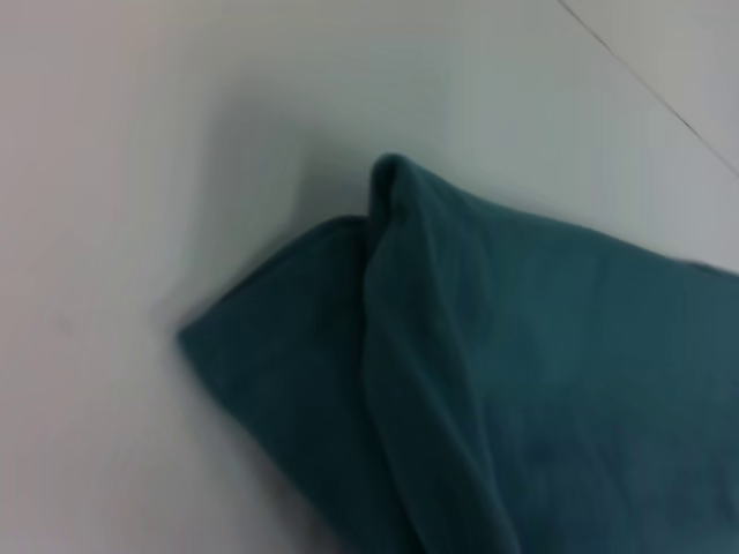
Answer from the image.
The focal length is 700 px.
Along the viewing axis, the point at (x=520, y=486) lies beyond the point at (x=232, y=254) by 66 mm.
Depth-wise, of the point at (x=49, y=119) and the point at (x=320, y=43), the nearer is the point at (x=49, y=119).
In camera coordinates, the point at (x=16, y=185) has a depth of 162 mm.
The distance of the point at (x=232, y=254) from the point at (x=16, y=185) is about 57 mm.
The point at (x=385, y=389) sits deeper in the scene than the point at (x=16, y=253), by 55 mm.
The distance of the point at (x=320, y=43) from the point at (x=16, y=253) is about 123 mm.
The 3D distance between the point at (x=385, y=389) and the point at (x=520, y=486) comes to 83 mm.
